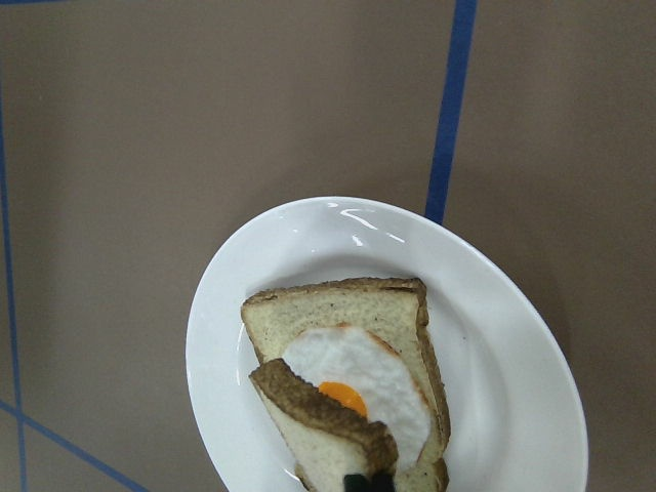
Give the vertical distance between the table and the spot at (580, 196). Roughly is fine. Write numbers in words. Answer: Zero centimetres.
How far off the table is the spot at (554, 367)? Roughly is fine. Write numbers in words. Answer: Three centimetres.
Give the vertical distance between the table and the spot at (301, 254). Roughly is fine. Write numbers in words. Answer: Two centimetres.
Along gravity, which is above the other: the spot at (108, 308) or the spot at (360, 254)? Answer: The spot at (360, 254).
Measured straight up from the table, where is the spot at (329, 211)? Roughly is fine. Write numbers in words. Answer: Three centimetres.
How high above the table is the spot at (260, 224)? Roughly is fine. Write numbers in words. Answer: Three centimetres.
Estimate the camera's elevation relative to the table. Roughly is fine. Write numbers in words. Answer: Twenty-four centimetres.
